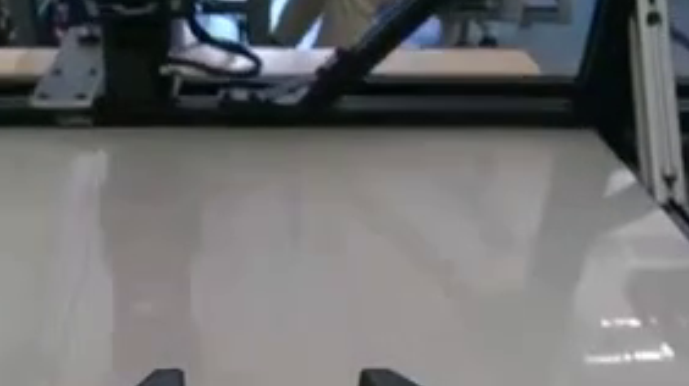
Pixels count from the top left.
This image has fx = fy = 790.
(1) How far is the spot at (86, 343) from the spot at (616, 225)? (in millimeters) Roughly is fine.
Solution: 347 mm
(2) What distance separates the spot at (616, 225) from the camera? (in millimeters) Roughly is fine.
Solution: 549 mm
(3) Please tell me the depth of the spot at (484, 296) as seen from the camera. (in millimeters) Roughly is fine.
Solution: 466 mm
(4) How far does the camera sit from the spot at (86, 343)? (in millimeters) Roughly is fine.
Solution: 396 mm
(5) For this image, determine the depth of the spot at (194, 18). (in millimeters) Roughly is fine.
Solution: 617 mm
